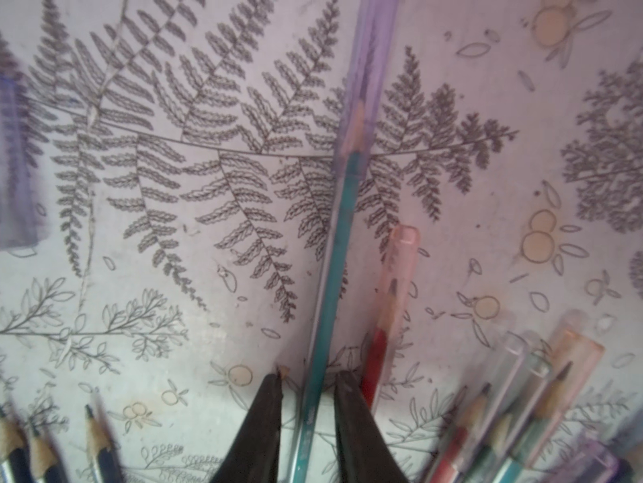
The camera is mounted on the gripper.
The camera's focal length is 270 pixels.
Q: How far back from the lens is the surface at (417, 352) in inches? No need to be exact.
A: 4 inches
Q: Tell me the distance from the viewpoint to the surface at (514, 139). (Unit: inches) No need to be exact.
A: 3 inches
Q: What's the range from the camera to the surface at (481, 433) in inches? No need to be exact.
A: 4 inches
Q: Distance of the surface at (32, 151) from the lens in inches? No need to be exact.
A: 3 inches
